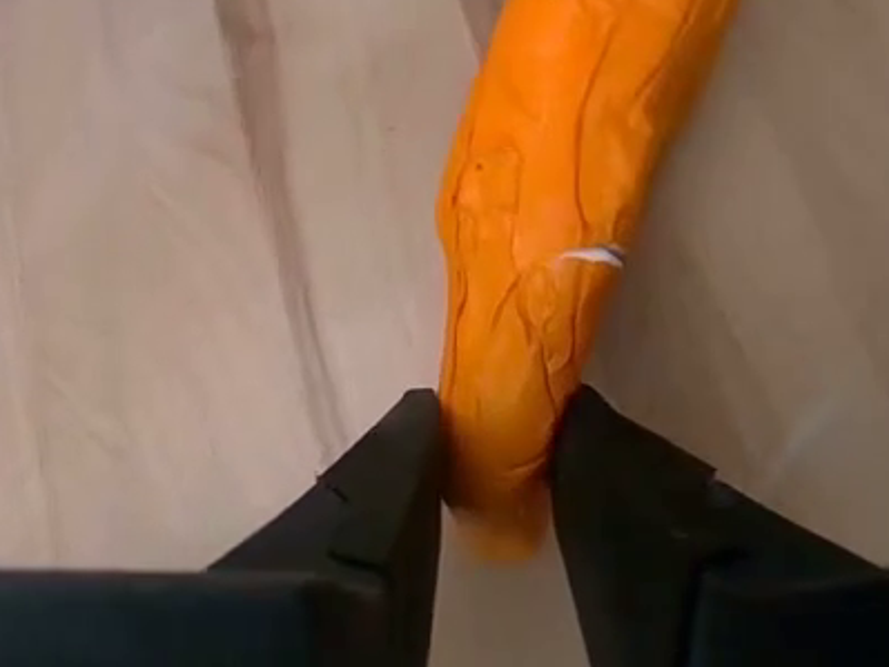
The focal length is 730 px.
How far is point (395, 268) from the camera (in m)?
0.13
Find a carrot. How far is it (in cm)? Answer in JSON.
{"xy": [622, 1], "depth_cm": 9.5}
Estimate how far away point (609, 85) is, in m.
0.09
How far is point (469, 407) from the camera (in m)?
0.10
